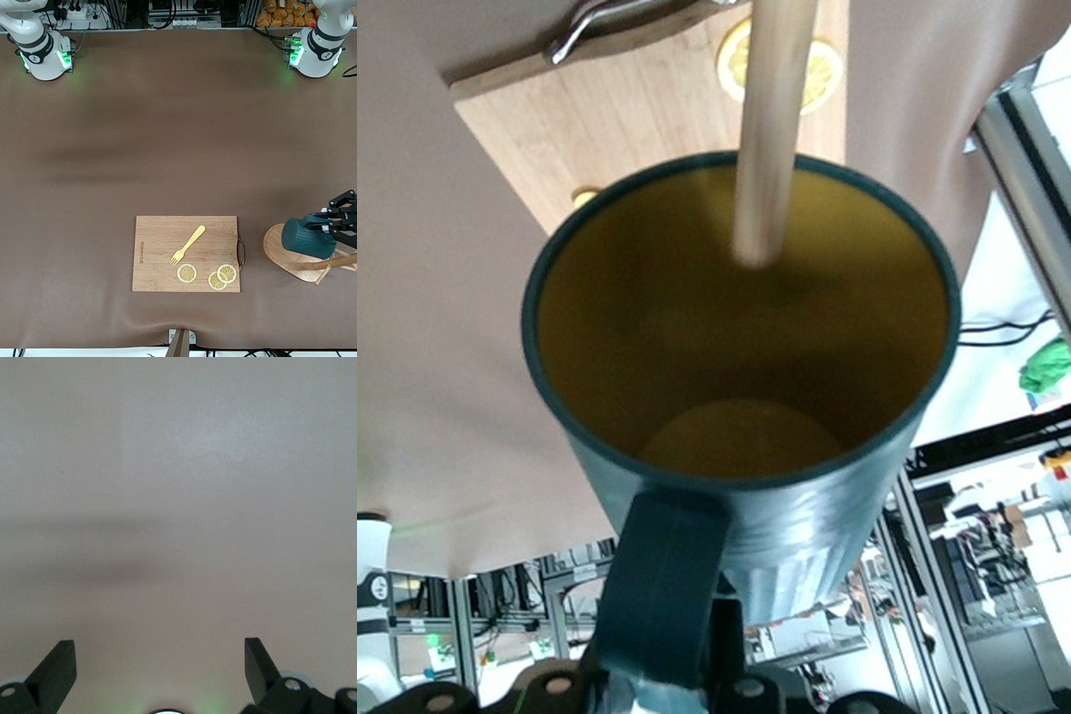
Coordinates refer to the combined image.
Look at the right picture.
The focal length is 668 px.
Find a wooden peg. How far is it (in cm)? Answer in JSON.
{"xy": [772, 109], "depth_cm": 12.3}
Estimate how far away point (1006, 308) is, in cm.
91.8
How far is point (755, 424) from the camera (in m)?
0.208
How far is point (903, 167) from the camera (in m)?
0.565
